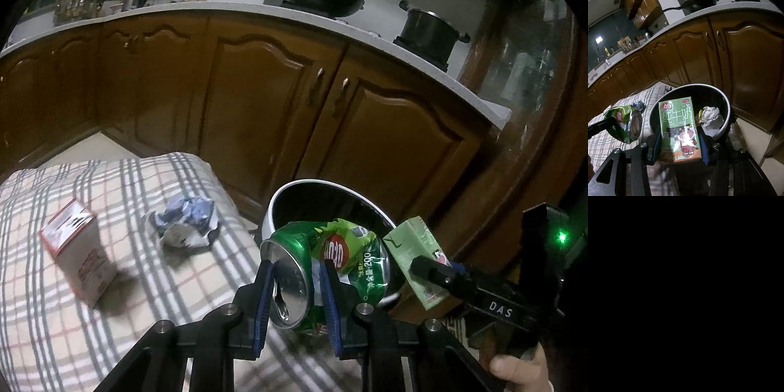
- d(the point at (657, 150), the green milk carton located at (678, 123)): 1.7 in
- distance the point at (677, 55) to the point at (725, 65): 17.5 in
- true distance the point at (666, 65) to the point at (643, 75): 24.2 in
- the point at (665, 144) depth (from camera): 3.7 in
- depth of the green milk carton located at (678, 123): 4.5 in
